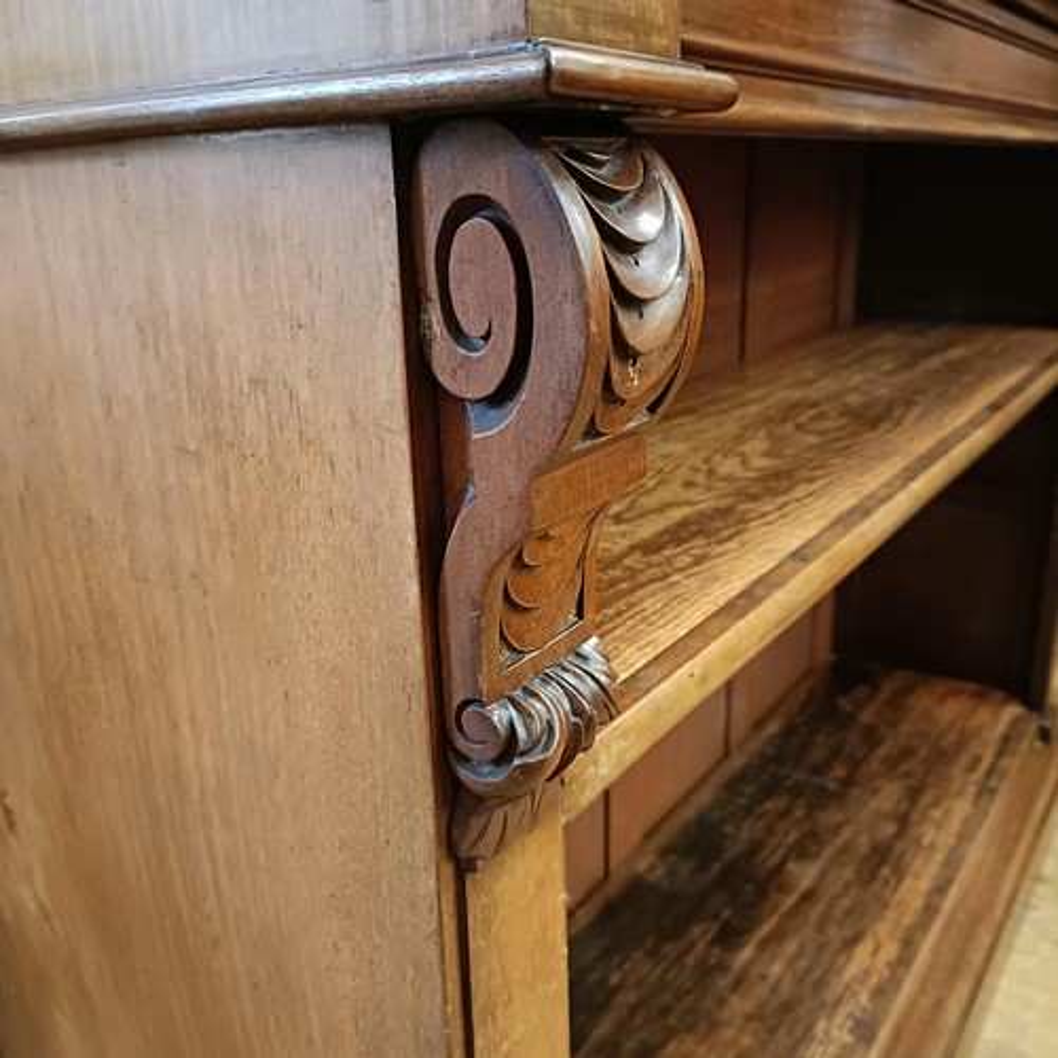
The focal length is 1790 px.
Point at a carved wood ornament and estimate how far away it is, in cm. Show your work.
Location: (540, 430)
Opposite edges: (489, 855), (566, 138)
Apparent size = √((566 - 489)² + (855 - 138)²) = 721 px
Real size ≈ 22.0 cm
Depth = focal length · real size / apparent size = 1790 · 22.0 / 721 = 54.6 cm
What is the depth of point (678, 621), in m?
0.724
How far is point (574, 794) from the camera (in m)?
0.639
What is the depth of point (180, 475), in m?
0.638
